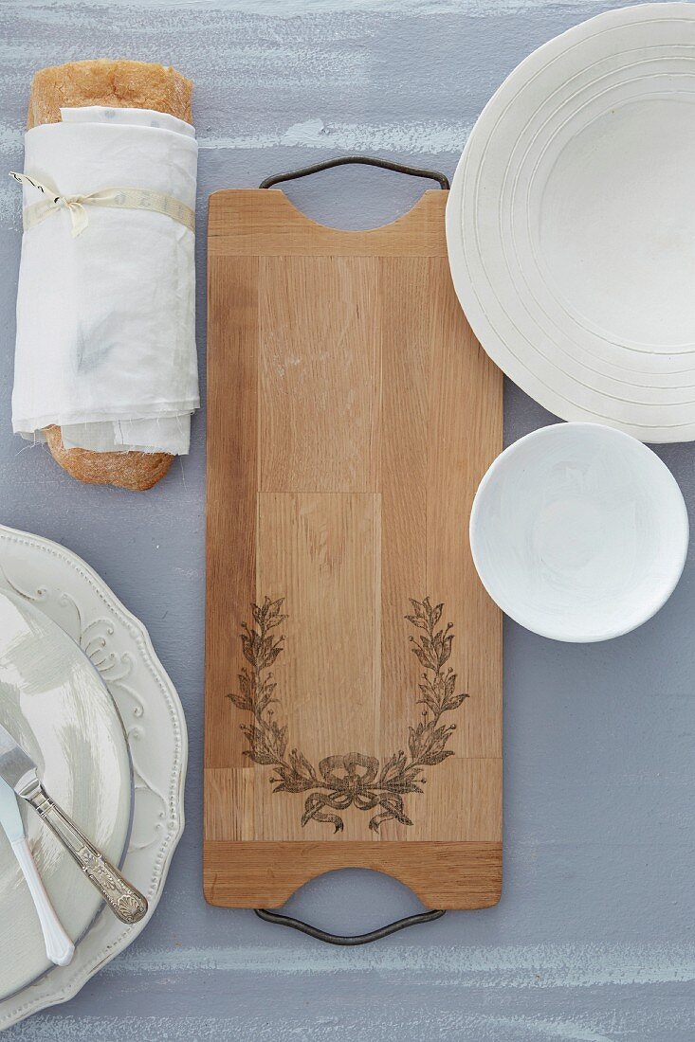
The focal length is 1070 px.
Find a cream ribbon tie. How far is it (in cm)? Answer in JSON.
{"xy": [100, 200], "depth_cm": 68.1}
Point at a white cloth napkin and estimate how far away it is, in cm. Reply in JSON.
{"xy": [110, 288], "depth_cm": 68.2}
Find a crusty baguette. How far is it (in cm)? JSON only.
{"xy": [118, 96], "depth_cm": 69.1}
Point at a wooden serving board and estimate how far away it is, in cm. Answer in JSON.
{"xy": [345, 560], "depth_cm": 73.2}
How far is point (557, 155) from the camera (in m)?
0.712
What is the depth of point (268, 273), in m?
0.727
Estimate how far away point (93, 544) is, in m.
0.745
